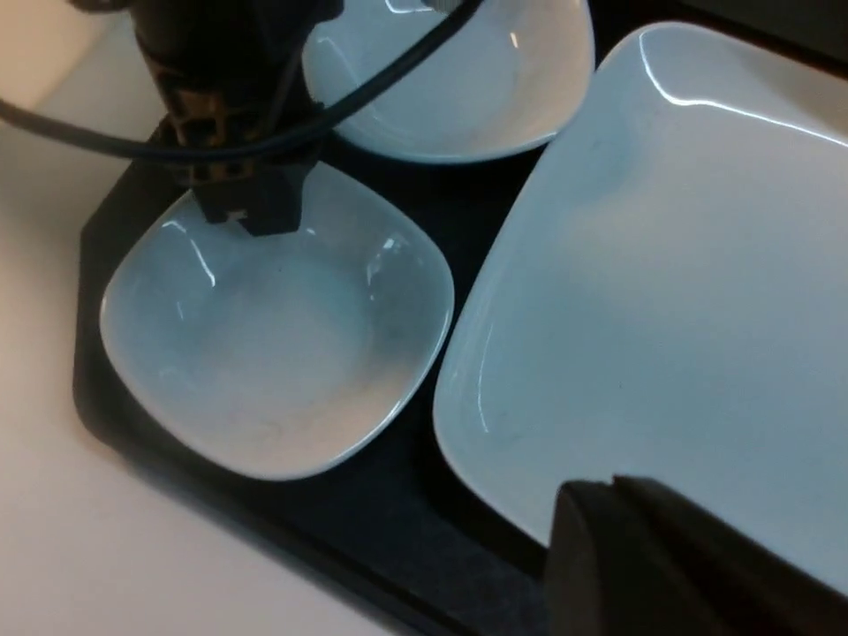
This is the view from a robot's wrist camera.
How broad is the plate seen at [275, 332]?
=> 0.127m
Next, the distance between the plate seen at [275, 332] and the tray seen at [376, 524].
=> 0.088m
